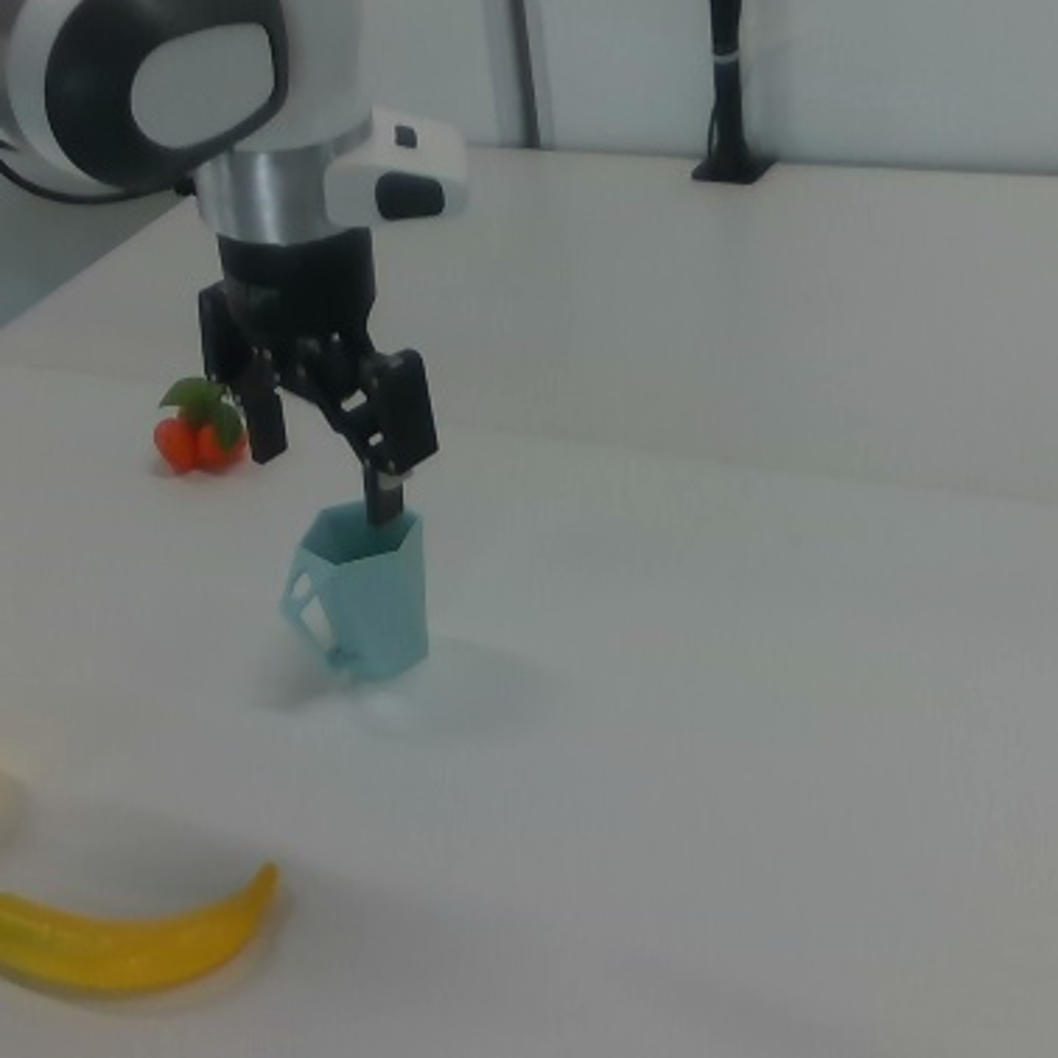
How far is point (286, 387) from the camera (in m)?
0.88
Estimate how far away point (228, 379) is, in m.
0.92
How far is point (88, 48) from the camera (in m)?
0.66
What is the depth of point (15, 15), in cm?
66.6
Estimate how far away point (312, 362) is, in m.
0.85
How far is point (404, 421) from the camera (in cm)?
83.2
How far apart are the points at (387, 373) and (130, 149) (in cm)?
18.5
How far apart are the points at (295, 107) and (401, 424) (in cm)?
16.4
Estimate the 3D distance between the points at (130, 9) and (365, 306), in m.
0.21
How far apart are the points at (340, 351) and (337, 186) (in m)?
0.09
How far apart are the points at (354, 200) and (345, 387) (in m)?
0.11
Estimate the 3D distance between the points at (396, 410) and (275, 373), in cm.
8.7
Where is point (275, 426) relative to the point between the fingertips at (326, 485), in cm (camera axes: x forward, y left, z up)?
1.6, 2.9, 3.3
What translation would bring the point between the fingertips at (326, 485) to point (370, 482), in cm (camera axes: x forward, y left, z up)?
-5.2, -2.8, 0.0
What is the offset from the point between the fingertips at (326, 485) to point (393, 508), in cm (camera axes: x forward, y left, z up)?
-4.2, -3.9, -1.2
